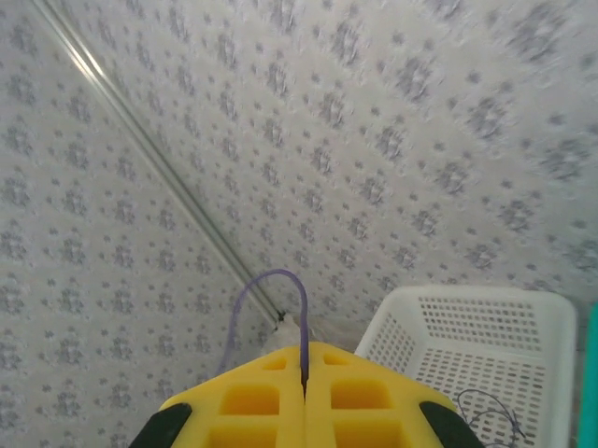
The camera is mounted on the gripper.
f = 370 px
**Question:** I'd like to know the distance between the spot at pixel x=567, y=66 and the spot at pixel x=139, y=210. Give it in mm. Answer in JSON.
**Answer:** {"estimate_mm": 703}

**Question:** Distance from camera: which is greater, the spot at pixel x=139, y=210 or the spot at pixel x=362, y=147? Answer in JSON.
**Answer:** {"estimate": "spot at pixel x=139, y=210"}

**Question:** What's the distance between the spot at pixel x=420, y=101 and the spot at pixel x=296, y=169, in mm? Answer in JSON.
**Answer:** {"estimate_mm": 231}

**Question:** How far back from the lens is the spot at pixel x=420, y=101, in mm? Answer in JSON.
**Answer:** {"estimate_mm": 407}

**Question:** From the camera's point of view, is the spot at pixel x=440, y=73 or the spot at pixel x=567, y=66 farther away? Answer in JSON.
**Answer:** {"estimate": "spot at pixel x=440, y=73"}

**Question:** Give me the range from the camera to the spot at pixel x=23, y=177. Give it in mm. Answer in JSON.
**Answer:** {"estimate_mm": 599}

